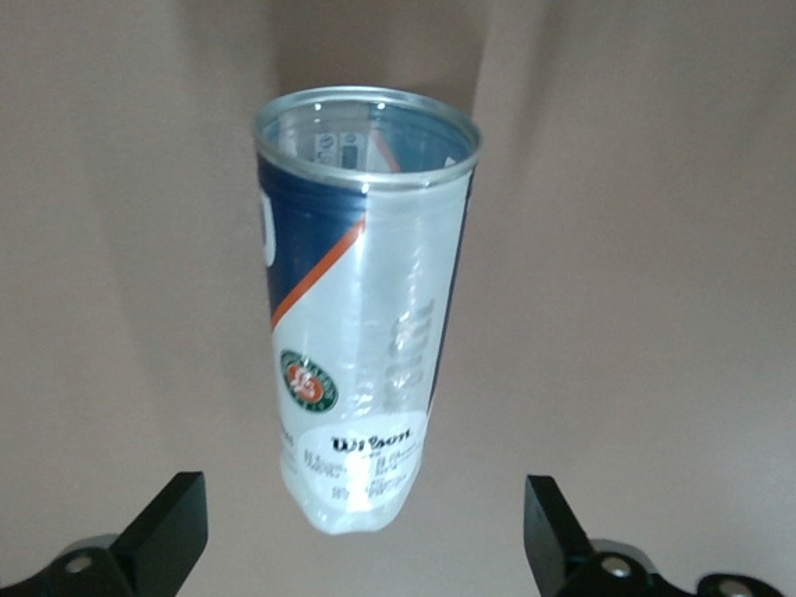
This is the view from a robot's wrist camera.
to point at the can how must the gripper move in left right and up down
I need it in mm. Use a full sentence.

To aim the arm at the can, jog it 1mm to the right and 42mm up.

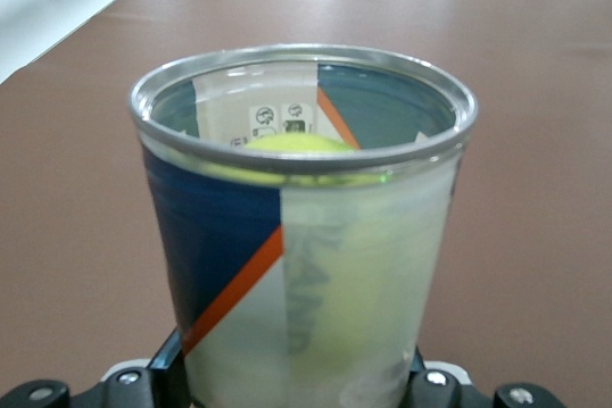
to point at the tennis-ball can how must the gripper move in left right and up down
I need it in mm. Use a full sentence.

To aim the arm at the tennis-ball can, jog it 7mm to the right and 56mm up.

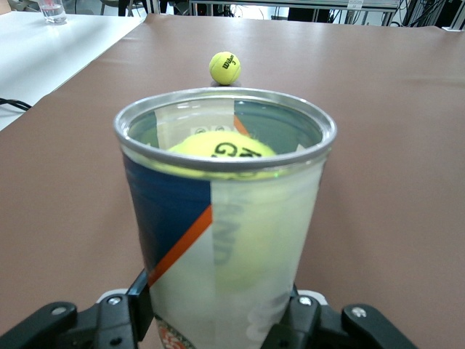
to point at the tennis-ball can how must the gripper move in left right and up down
I need it in mm. Use a full sentence.

To aim the arm at the tennis-ball can, jog it 7mm to the right and 56mm up.

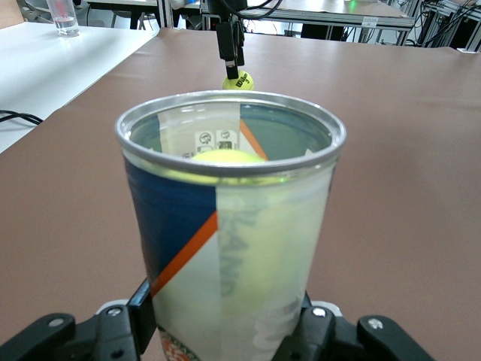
to point at the tennis-ball can how must the gripper move in left right and up down
I need it in mm. Use a full sentence.

To aim the arm at the tennis-ball can, jog it 7mm to the right and 56mm up.

